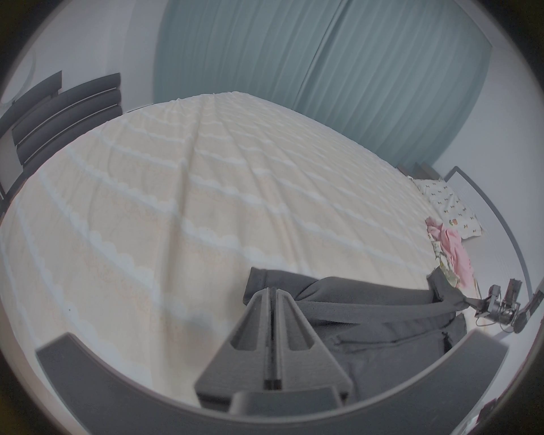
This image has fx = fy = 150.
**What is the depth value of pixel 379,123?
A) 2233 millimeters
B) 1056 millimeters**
B)

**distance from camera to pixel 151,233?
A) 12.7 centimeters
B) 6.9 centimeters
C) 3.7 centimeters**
A)

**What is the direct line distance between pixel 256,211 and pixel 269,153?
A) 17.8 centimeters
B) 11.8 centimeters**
A)

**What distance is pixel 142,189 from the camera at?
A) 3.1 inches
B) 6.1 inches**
B)

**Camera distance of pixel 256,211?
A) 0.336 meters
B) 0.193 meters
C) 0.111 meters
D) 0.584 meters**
B)

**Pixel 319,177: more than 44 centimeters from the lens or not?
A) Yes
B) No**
B)

